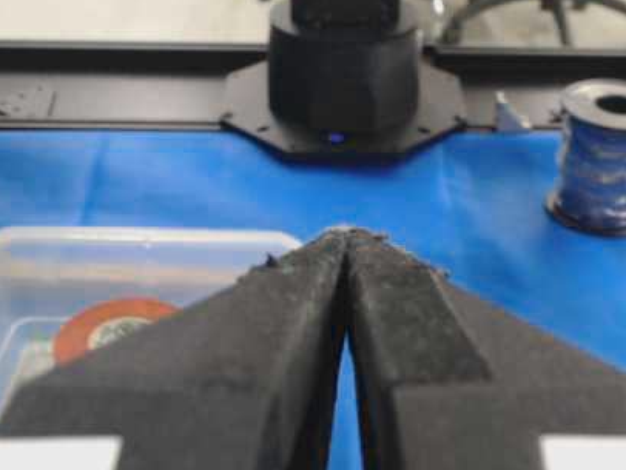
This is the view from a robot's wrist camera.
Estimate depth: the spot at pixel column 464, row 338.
Looks like 0.107 m.
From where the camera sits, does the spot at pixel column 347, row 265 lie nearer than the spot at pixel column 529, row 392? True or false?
false
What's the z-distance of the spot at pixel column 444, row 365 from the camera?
The camera is 0.100 m from the spot at pixel column 444, row 365.
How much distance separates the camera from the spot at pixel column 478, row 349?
Roughly 0.104 m from the viewpoint.
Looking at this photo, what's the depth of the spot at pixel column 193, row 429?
Around 0.090 m.
